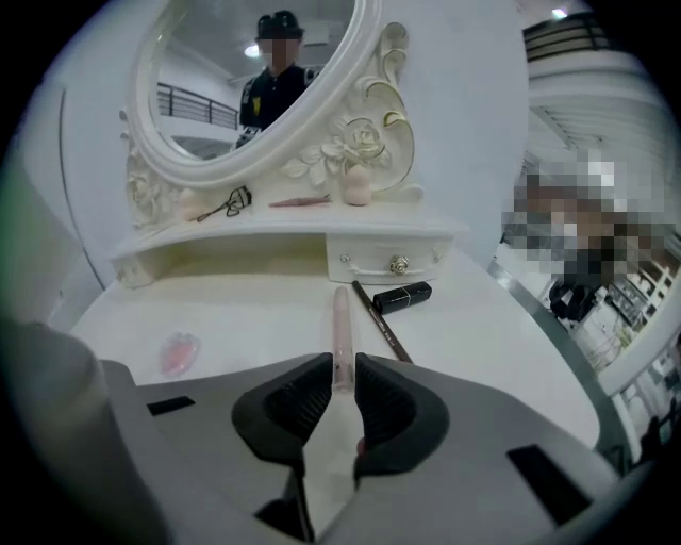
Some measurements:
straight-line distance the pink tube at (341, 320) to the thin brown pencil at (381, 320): 44 mm
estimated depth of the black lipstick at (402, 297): 172 mm
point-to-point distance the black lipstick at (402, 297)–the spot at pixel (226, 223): 241 mm
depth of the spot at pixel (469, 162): 241 mm
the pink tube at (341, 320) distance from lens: 153 mm
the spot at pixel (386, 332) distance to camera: 154 mm
